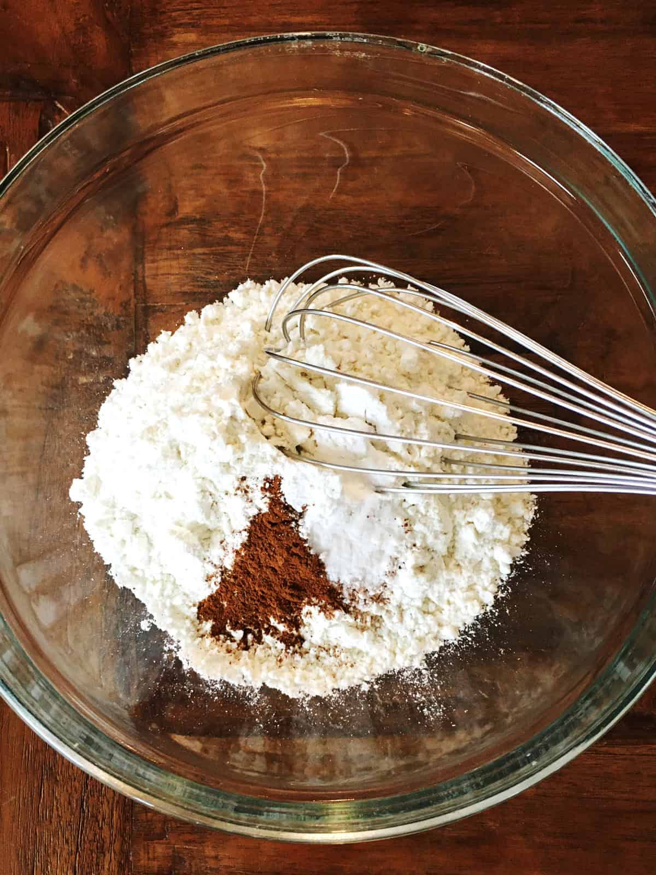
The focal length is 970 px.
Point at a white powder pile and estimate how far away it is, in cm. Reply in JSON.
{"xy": [344, 518], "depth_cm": 31.2}
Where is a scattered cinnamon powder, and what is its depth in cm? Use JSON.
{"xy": [269, 580], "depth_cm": 32.2}
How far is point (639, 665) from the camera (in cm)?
32.5
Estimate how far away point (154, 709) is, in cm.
34.8
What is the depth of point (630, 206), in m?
0.337
